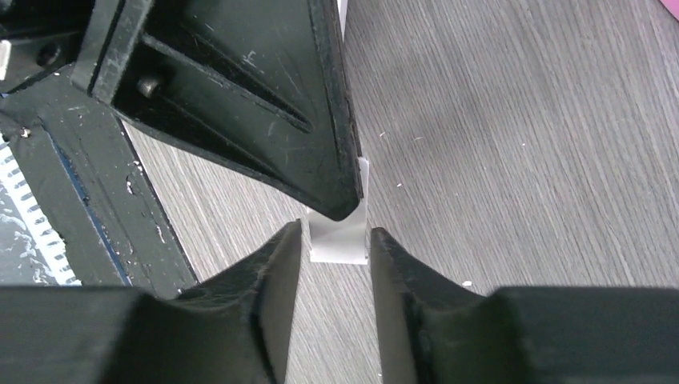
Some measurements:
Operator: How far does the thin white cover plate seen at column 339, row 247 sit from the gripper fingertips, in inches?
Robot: Roughly 0.3 inches
